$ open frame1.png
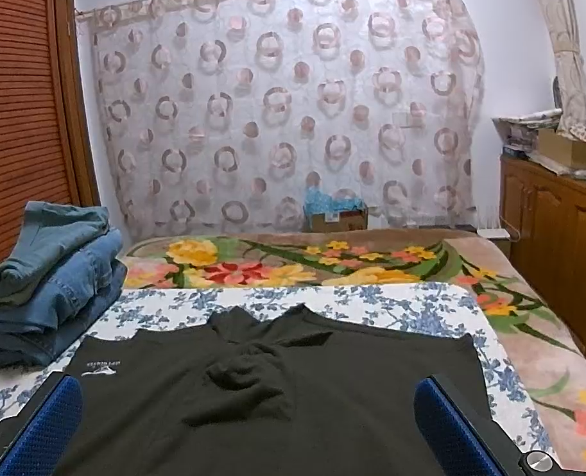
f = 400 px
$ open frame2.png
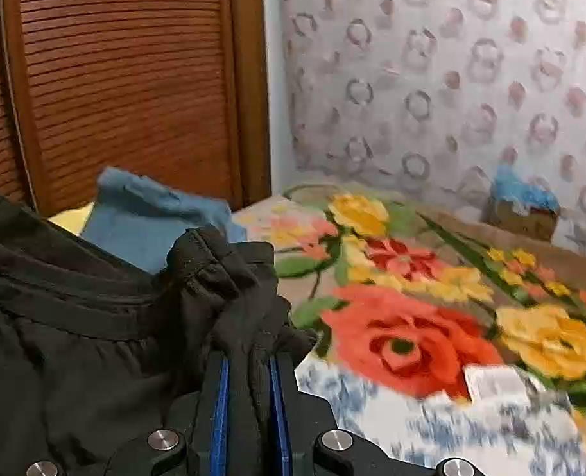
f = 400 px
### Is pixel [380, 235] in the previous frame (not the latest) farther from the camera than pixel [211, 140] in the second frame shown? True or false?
true

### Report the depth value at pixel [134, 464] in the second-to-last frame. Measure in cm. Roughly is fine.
roughly 21 cm

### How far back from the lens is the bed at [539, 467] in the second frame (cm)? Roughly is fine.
roughly 24 cm

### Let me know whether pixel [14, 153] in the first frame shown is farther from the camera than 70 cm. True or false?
true

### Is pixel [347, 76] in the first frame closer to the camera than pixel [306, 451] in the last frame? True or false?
false

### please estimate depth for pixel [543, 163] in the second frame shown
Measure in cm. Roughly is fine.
roughly 154 cm

